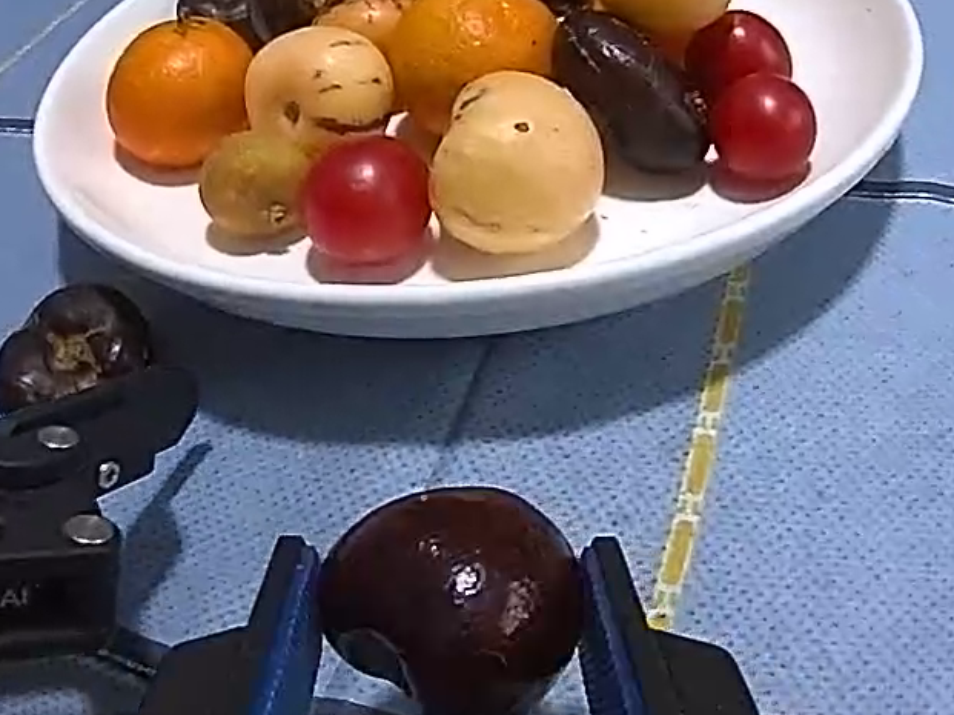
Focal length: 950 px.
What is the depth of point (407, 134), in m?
0.246
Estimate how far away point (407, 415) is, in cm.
20.2
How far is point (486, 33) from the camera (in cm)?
22.9
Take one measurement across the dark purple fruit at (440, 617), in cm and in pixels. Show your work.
Physical size ≈ 2.8 cm
Edges: (393, 685), (523, 500)
Apparent size = √((523 − 393)² + (685 − 500)²) = 226 px
